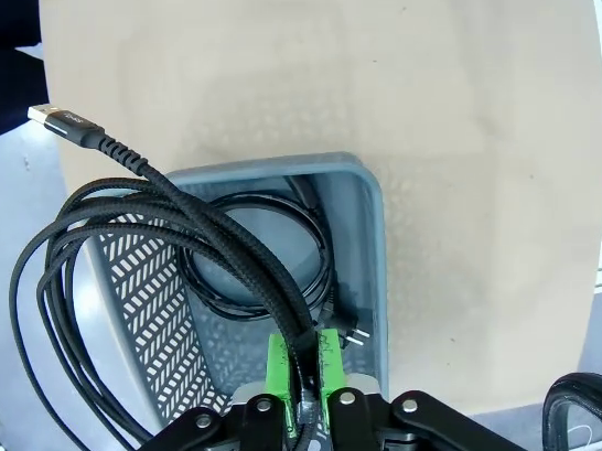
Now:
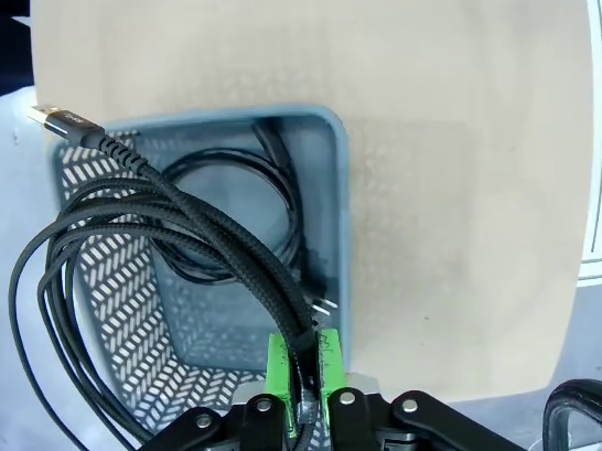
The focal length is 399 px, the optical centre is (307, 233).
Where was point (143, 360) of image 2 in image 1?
[185, 395]
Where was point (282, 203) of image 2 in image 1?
[313, 242]
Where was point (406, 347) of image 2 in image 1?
[434, 367]
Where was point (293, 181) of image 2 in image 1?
[323, 221]
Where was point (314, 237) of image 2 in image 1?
[345, 272]
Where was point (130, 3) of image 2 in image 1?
[148, 46]
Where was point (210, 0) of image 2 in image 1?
[230, 42]
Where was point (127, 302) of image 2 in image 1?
[166, 342]
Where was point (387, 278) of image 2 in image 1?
[415, 305]
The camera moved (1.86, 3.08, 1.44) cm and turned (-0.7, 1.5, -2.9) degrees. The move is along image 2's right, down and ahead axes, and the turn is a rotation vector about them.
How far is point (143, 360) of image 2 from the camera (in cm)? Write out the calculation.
In image 1: (185, 395)
Lens distortion: too large to triangulate
Depth ≈ 38.2 cm
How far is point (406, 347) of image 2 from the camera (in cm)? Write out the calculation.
In image 1: (434, 367)
Lens distortion: too large to triangulate
Depth ≈ 42.1 cm
